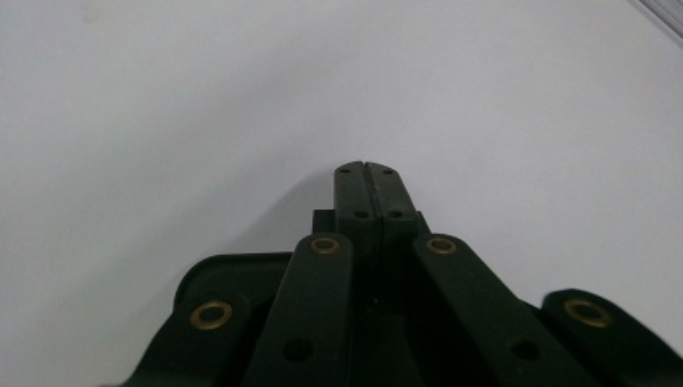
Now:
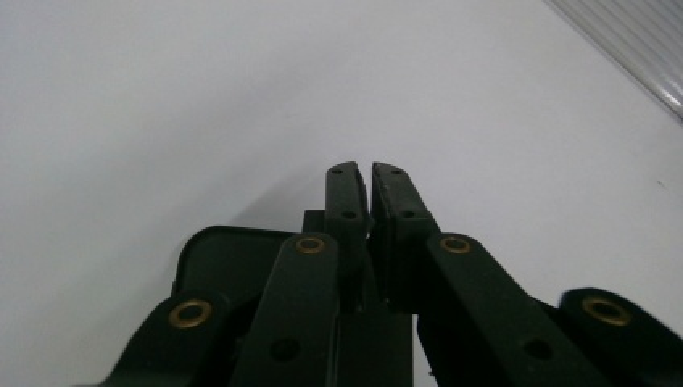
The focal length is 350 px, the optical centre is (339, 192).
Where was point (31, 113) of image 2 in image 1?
[24, 178]
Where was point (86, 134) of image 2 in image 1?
[88, 203]
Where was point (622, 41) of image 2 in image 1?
out of view
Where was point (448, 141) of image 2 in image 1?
[525, 198]
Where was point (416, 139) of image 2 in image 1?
[486, 197]
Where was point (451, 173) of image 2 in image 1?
[530, 241]
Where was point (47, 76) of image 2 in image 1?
[44, 130]
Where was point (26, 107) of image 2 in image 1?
[19, 170]
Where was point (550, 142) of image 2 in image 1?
[651, 196]
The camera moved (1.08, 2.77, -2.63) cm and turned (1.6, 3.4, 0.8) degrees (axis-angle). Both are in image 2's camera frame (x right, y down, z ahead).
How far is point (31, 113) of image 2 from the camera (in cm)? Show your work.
In image 1: (24, 178)
Lens distortion: small
With the camera's turn undone = (24, 178) rotated by (-1.6, -3.4, -0.8) degrees = (-16, 192)
Disparity in y = 192 - 113 = 79 px
Pixels from centre = 192 - 192 = 0 px
Depth = (focal length · move down - pixels from centre · move ahead) / disparity = (350 · 2.77 - 0 · (-2.63)) / 79 = (969.5 - 0) / 79 = 969.5 / 79 = 12.3 cm
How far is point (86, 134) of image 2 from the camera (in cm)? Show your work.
In image 1: (88, 203)
Lens distortion: small
With the camera's turn undone = (88, 203) rotated by (-1.6, -3.4, -0.8) degrees = (55, 217)
Disparity in y = 217 - 134 = 83 px
Pixels from centre = 217 - 192 = 25 px
Depth = (focal length · move down - pixels from centre · move ahead) / disparity = (350 · 2.77 - 25 · (-2.63)) / 83 = (969.5 - (-65.75)) / 83 = 1035.25 / 83 = 12.5 cm
